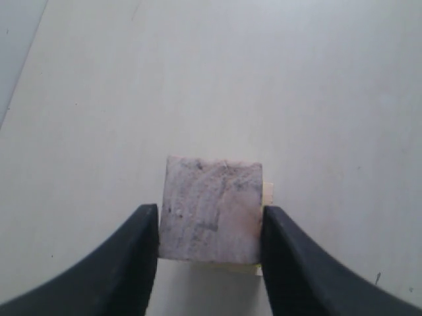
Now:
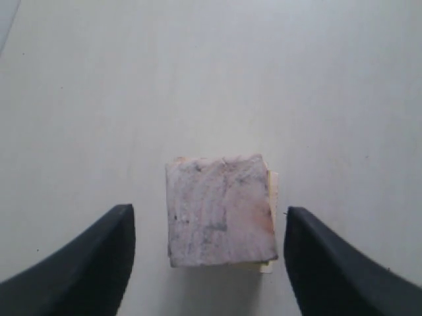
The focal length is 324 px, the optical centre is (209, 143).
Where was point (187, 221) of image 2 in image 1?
[181, 216]
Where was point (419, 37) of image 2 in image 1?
[410, 48]
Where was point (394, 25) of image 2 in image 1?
[386, 37]
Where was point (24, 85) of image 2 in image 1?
[40, 97]
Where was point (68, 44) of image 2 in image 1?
[80, 58]
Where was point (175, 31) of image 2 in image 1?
[179, 45]
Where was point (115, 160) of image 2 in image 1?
[124, 166]
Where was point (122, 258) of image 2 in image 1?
on the gripper
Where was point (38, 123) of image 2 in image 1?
[53, 132]
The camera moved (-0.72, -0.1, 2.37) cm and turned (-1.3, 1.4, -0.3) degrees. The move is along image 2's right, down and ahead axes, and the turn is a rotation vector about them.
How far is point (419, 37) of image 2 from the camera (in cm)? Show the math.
Match in image 1: (410, 48)
Lens distortion: small
With the camera's turn undone = (410, 48) rotated by (1.3, -1.4, 0.3) degrees = (401, 42)
Disparity in x = 401 − 419 = -18 px
Pixels from centre = 401 − 209 = 192 px
Depth = (focal length × move right − pixels from centre × move ahead) / disparity = (324 × (-0.72) − 192 × 2.37) / (-18) = (-233.28 − 455.04) / (-18) = -688.32 / (-18) = 38.2 cm
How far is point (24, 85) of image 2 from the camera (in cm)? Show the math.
Match in image 1: (40, 97)
Lens distortion: small
With the camera's turn undone = (40, 97) rotated by (1.3, -1.4, 0.3) degrees = (29, 88)
Disparity in x = 29 − 24 = 5 px, too small to triangulate
Estimated depth ≈ 40.8 cm
